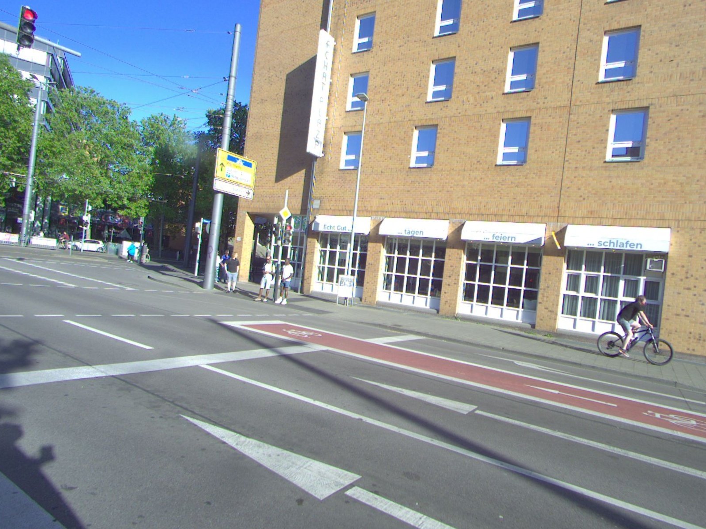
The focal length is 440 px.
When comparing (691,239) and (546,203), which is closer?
(691,239)

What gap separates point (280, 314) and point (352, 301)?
16.0ft

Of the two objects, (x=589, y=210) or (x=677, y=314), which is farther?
(x=589, y=210)

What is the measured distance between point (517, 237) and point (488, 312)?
3.09 metres

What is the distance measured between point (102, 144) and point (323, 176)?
47.5 m

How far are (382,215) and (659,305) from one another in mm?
11184

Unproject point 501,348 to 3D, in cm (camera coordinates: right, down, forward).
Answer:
(412, 224, 1177)

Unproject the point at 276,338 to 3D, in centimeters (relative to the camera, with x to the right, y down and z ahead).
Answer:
(-162, 153, 939)

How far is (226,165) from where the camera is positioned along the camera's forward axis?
2008cm

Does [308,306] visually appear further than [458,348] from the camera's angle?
Yes

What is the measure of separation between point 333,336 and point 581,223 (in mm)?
10164

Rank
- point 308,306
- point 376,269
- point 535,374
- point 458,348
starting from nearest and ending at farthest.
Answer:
point 535,374
point 458,348
point 308,306
point 376,269

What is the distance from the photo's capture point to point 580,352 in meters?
12.2

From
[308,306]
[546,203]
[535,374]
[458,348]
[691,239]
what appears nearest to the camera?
[535,374]

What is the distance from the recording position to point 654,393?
830cm

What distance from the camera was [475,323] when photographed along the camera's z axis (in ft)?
55.4

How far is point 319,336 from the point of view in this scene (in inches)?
415

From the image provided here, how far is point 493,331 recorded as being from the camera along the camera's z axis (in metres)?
15.0

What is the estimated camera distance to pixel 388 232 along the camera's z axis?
19.1 m

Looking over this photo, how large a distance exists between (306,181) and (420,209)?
22.6 ft

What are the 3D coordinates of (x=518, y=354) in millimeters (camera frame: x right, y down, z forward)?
(4490, 2345, 11474)

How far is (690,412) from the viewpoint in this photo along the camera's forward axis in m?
6.95

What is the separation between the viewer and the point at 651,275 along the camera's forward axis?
1397 cm
